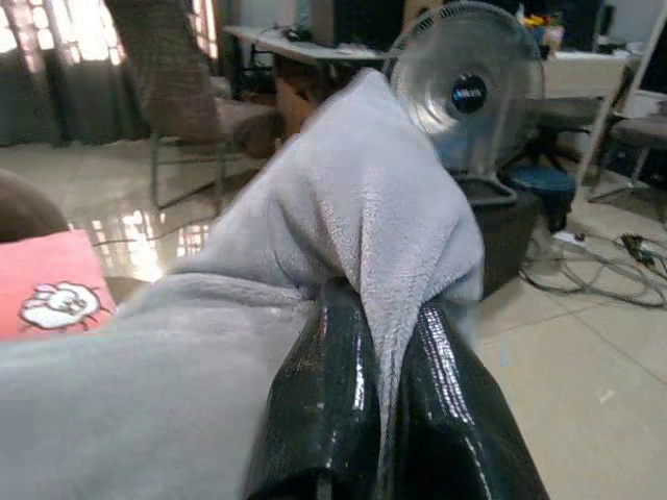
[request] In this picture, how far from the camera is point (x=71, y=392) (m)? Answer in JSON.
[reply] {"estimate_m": 0.105}
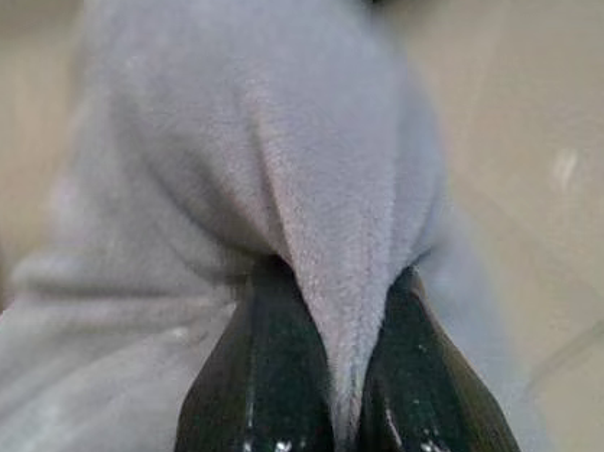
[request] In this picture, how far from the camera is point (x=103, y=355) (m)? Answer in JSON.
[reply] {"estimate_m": 0.114}
